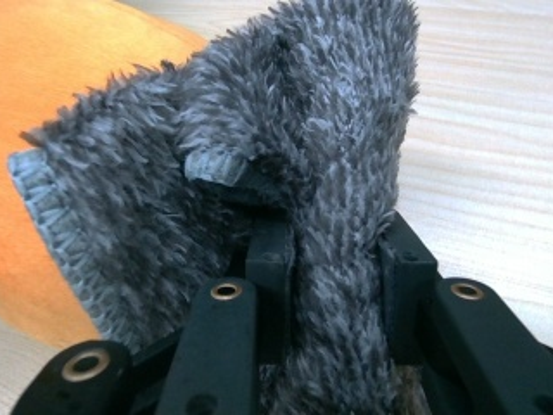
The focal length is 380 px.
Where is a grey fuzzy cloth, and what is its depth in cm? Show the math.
Position in the image: (265, 125)
Edge pixels: (28, 206), (393, 206)
Size in the image = 393 - 28 = 365 px
Real size ≈ 8.2 cm
Distance = focal length · real size / size in the image = 380 · 8.2 / 365 = 8.5 cm
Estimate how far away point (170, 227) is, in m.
0.092
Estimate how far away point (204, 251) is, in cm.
9.6
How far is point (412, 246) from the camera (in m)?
0.080
